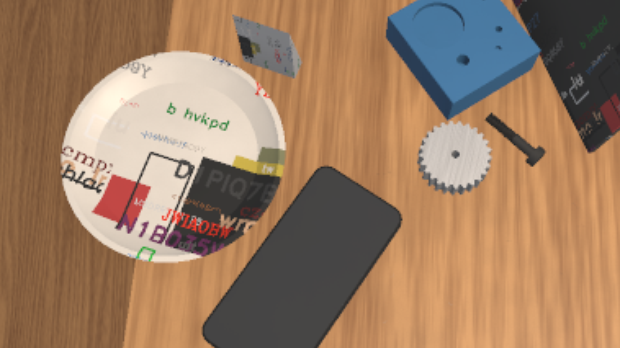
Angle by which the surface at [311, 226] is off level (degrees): 0
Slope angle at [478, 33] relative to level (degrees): 0
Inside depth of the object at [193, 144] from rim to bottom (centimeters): 1.1
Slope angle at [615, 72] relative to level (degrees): 77
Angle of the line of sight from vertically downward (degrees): 19
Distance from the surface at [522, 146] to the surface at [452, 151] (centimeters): 5.2
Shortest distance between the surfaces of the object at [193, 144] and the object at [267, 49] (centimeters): 1.2
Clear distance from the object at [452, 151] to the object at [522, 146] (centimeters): 1.2
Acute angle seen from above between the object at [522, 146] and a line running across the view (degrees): 45
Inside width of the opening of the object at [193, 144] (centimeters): 15.3
